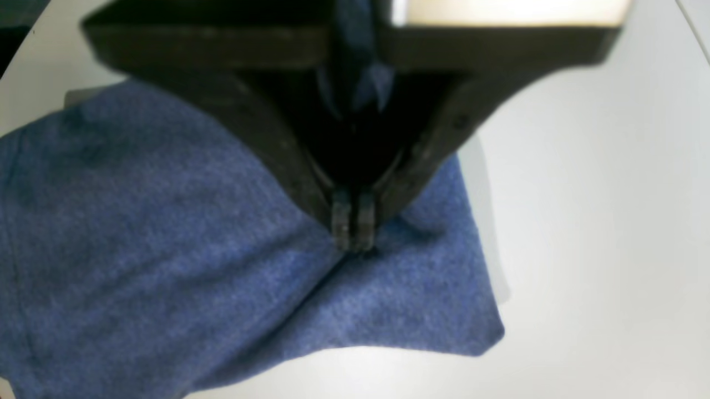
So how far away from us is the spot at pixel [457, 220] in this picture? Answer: 12.8cm
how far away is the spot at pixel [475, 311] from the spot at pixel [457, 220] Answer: 4.0cm
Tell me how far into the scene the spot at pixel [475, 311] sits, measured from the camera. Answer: 12.8cm
